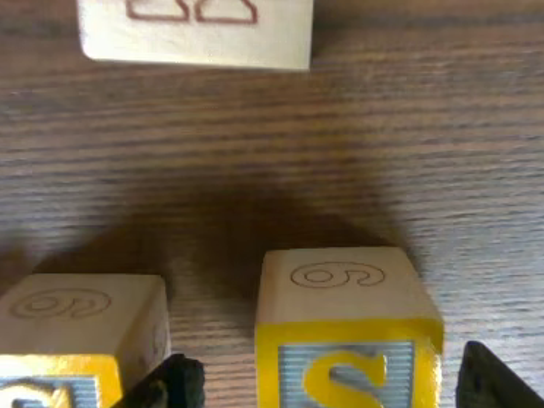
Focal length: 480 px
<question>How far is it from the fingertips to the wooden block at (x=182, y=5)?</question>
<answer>Approximately 71 millimetres.</answer>
